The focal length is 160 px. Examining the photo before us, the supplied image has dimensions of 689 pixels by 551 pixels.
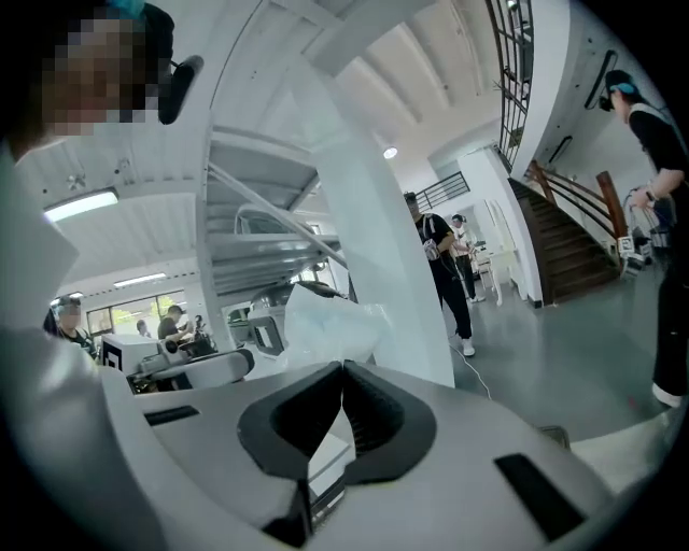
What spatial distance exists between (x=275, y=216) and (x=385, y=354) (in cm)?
60.1

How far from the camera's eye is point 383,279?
49.3 centimetres

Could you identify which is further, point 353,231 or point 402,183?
point 402,183

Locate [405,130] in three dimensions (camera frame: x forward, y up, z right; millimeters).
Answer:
(3573, 4185, 1700)

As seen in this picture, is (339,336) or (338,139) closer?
(339,336)

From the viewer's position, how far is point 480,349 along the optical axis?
1.198 m

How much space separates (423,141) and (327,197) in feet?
18.397

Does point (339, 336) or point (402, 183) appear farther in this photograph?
point (402, 183)

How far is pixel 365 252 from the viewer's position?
1.708 ft

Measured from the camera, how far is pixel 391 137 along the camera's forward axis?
12.316 feet

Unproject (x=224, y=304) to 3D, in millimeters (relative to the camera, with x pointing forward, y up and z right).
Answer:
(1198, -234, -1041)

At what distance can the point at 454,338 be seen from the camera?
1.561 m

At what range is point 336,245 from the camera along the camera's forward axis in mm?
743

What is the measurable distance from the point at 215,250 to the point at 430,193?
570.2 centimetres

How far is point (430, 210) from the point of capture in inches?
180.67

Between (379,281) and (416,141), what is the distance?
224.54 inches

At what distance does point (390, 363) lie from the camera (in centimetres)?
52.3

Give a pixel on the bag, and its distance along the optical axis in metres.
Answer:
(322,320), 0.131 metres
